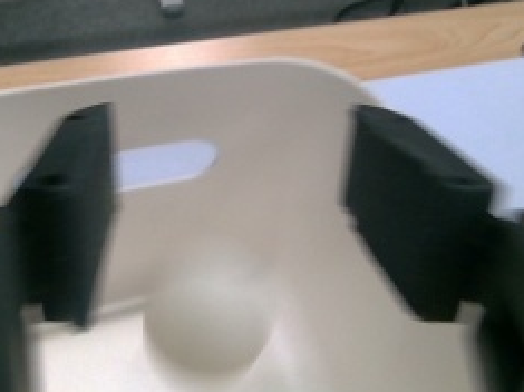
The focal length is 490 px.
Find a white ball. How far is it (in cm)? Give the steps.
Pixel: (208, 310)
Opposite edges: (208, 248), (208, 377)
Size in pixels = 377 − 248 = 129 px
Physical size ≈ 6.6 cm
Depth = focal length × physical size / size in pixels = 490 × 6.6 / 129 = 25.1 cm
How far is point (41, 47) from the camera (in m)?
1.40
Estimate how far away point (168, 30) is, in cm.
149.7
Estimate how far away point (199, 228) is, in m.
0.24
